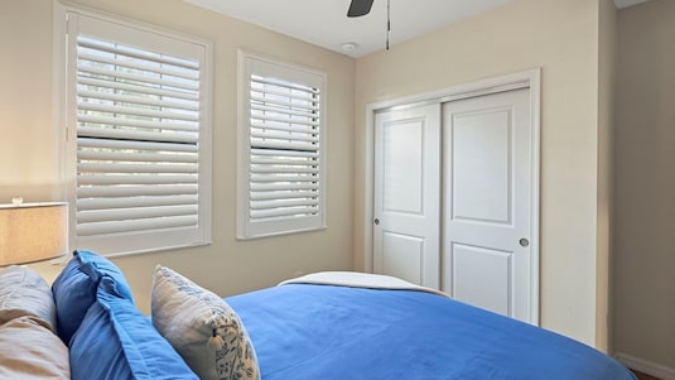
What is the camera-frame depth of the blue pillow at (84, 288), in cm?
105.7
